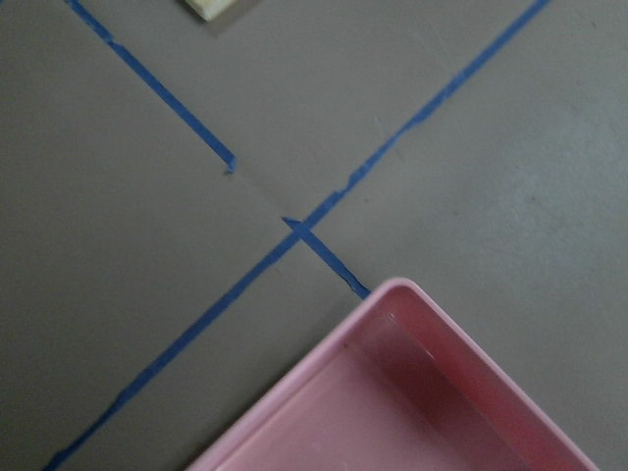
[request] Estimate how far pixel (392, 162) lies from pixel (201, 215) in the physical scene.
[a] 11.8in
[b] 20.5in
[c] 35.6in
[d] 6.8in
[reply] d
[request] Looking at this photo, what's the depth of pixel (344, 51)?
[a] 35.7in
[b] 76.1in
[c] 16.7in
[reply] c
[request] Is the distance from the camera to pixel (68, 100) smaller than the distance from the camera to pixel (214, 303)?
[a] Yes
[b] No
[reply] b
